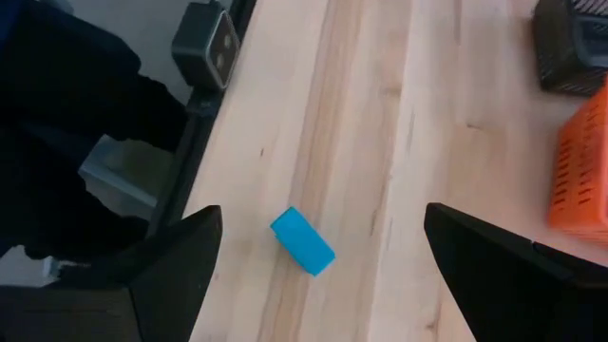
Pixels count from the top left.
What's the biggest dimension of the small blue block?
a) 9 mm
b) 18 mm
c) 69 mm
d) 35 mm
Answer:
d) 35 mm
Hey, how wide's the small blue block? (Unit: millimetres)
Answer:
18 mm.
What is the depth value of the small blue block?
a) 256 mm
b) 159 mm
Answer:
b) 159 mm
